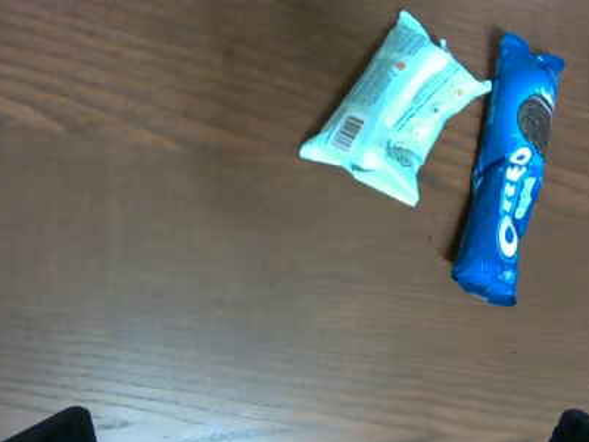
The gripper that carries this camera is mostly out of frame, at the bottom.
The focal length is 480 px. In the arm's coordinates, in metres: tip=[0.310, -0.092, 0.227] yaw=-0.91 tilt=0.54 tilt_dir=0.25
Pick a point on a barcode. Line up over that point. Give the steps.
Barcode: pixel (348, 131)
Spot straight below the gripper: (237, 326)
Error right in the image ~ 0.066 m
Error up in the image ~ 0.129 m
Image right, in the arm's axes = (cos(yaw), sin(yaw)) = (cos(-0.91), sin(-0.91)) = (0.614, -0.790)
Image up, in the arm's axes = (-sin(yaw), cos(yaw)) = (0.790, 0.614)
Move = error right * image right + error up * image up = 0.066 * (0.614, -0.790) + 0.129 * (0.790, 0.614) = (0.142, 0.027) m
Goal = tip + move = (0.310, -0.092) + (0.142, 0.027) = (0.452, -0.065) m
Length of the move = sqrt(0.142**2 + 0.027**2) = 0.145 m
Lined up before the move (within 0.02 m)? 0.145 >= 0.02, so no
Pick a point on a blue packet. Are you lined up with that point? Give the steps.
Blue packet: pixel (508, 171)
Spot straight below the gripper: (237, 326)
Error right in the image ~ 0.183 m
Error up in the image ~ 0.110 m
Image right, in the arm's axes = (cos(yaw), sin(yaw)) = (cos(-0.91), sin(-0.91)) = (0.614, -0.790)
Image up, in the arm's axes = (-sin(yaw), cos(yaw)) = (0.790, 0.614)
Move = error right * image right + error up * image up = 0.183 * (0.614, -0.790) + 0.110 * (0.790, 0.614) = (0.199, -0.077) m
Goal = tip + move = (0.310, -0.092) + (0.199, -0.077) = (0.509, -0.169) m
Length of the move = sqrt(0.199**2 + (-0.077)**2) = 0.213 m
Lined up (within 0.02 m)? 0.213 >= 0.02, so no
